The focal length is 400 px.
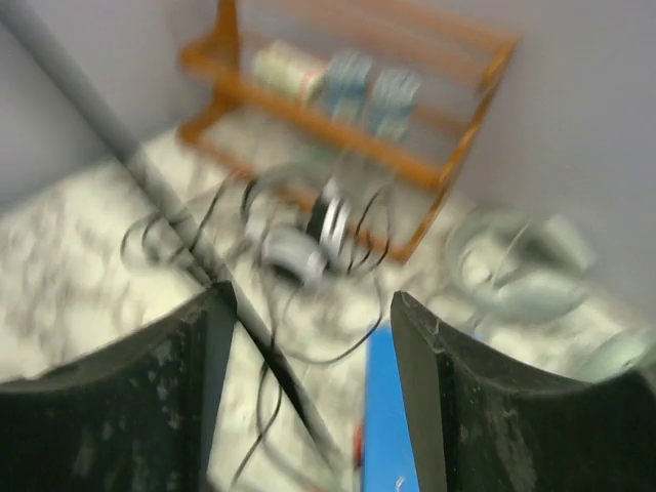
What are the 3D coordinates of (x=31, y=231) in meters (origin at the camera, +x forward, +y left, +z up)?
(0.652, 0.493, 0.029)

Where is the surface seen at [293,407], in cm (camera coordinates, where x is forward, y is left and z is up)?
(51.6, 4.8, -20.4)

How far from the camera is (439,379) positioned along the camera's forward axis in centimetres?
8.8

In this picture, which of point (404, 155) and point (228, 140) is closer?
point (404, 155)

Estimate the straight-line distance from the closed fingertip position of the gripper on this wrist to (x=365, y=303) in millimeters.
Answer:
472

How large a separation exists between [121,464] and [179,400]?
2.6 centimetres

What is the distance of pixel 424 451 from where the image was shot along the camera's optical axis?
103mm

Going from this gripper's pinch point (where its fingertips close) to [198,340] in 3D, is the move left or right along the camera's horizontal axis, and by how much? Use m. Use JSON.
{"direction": "left", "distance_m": 0.030}

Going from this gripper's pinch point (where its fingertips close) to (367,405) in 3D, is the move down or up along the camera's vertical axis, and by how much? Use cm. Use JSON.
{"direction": "down", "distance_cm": 18.1}

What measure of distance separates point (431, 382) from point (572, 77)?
555 millimetres

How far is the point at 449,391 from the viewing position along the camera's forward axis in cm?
8.0

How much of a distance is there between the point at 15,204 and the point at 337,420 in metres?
0.663

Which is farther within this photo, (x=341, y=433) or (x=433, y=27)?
(x=433, y=27)

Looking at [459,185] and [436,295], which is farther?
[459,185]

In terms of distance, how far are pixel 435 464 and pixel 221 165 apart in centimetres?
74.5

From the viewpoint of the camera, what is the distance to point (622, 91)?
0.478 m

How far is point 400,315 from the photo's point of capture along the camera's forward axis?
0.445 ft

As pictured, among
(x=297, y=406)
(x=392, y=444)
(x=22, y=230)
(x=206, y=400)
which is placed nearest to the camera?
(x=206, y=400)

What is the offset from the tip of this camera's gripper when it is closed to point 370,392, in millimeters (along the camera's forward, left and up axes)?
(375, -57, -168)

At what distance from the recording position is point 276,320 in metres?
0.587

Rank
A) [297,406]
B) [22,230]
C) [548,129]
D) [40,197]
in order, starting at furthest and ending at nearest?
[40,197] > [22,230] > [548,129] > [297,406]

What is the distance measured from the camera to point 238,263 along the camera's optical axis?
0.640m

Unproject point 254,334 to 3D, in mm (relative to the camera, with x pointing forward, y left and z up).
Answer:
(569, 108, -121)

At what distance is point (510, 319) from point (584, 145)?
0.268 meters

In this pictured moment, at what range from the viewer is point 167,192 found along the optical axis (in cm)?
70.9

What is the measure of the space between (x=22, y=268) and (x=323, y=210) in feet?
1.548

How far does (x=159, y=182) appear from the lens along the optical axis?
722 millimetres
